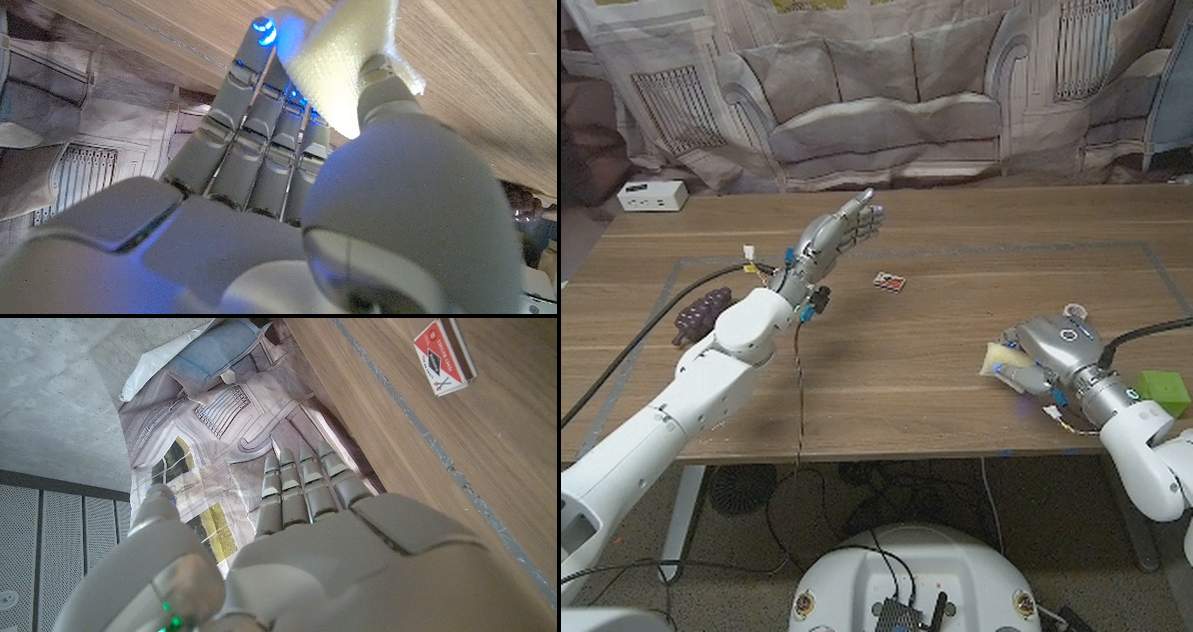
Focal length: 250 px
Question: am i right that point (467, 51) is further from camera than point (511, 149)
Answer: no

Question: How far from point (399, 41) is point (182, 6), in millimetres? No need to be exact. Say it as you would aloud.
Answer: two hundred thirty-eight millimetres

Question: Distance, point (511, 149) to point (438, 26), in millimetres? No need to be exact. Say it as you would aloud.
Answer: two hundred fifty-four millimetres

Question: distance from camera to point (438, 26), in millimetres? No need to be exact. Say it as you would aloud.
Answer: one hundred sixty-nine millimetres

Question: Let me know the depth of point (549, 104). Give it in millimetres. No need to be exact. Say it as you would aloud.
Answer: two hundred two millimetres

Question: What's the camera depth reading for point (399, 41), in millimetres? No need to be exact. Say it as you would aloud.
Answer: one hundred ninety-eight millimetres

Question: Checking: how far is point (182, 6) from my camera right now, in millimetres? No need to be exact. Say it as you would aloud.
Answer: two hundred eighty-six millimetres

